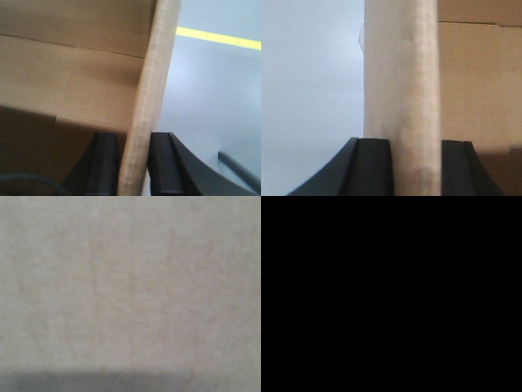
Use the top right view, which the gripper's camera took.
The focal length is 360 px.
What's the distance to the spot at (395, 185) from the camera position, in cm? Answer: Its depth is about 9.2 cm.
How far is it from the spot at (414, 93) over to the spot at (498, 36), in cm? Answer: The distance is about 30.1 cm.
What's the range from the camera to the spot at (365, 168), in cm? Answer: 9.5 cm from the camera.
